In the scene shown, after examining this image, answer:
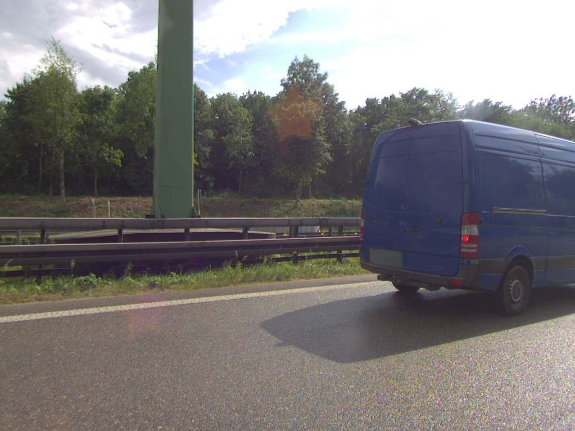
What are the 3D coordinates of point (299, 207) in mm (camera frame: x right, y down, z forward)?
(1171, -861, 49698)

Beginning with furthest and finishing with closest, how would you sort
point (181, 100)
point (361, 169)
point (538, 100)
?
1. point (538, 100)
2. point (181, 100)
3. point (361, 169)

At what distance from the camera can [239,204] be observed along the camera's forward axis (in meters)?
48.6

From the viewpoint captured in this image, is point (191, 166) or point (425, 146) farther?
point (191, 166)

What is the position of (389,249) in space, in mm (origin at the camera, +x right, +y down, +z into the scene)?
(1358, 443, 6206)

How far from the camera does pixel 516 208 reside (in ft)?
21.7

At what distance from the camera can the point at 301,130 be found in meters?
50.4

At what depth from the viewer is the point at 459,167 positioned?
5.89 metres

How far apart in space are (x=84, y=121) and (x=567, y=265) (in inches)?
2104

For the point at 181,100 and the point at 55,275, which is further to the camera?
the point at 181,100

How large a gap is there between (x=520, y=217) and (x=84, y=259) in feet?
21.7

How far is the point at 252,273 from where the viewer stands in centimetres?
857

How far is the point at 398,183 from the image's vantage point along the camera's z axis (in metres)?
6.14

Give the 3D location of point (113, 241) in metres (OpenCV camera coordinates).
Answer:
(-2.98, 0.43, 7.34)

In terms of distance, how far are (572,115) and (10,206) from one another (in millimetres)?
78716

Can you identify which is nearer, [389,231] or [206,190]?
[389,231]

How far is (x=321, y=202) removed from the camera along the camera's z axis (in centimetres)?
5212

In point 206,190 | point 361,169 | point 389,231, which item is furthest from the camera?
point 206,190

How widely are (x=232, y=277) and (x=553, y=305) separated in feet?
16.8

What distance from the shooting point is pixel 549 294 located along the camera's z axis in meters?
8.14

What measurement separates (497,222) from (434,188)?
1.19m

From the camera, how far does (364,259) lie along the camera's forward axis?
657 cm

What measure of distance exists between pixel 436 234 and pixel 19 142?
205ft
